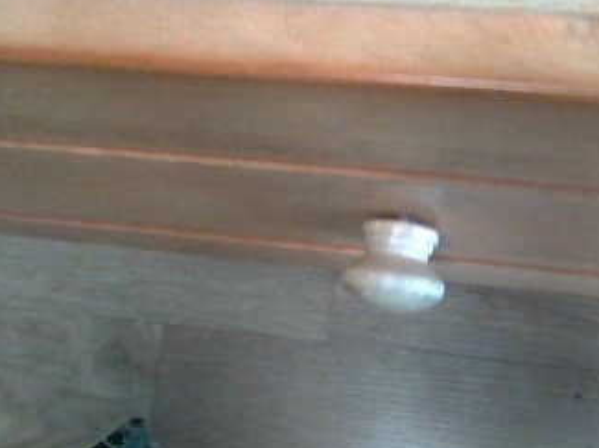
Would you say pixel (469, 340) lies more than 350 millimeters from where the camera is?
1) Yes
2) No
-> 1
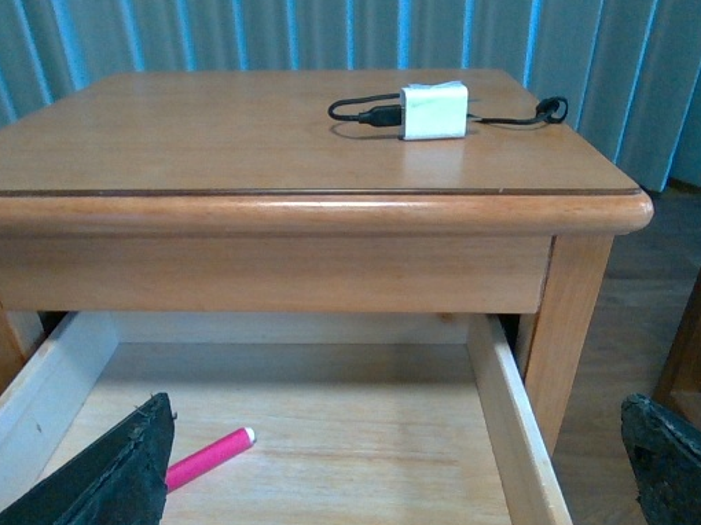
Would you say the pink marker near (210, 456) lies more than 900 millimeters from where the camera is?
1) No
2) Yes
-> 1
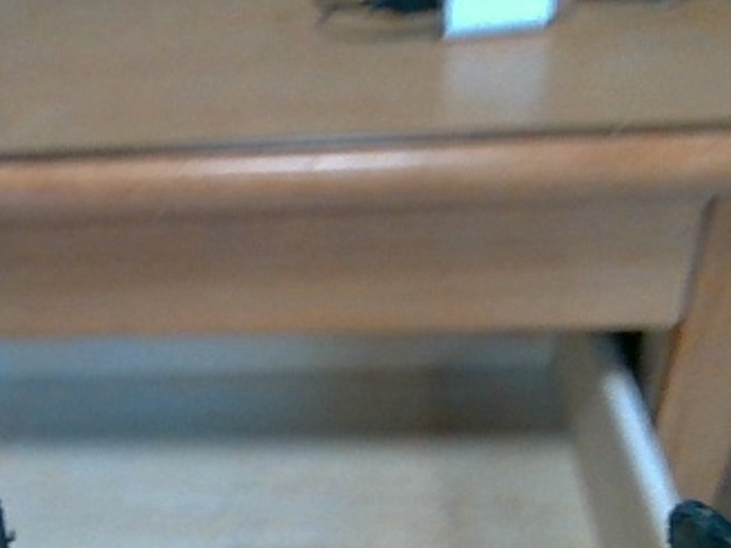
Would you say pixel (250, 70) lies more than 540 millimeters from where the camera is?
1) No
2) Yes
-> 1
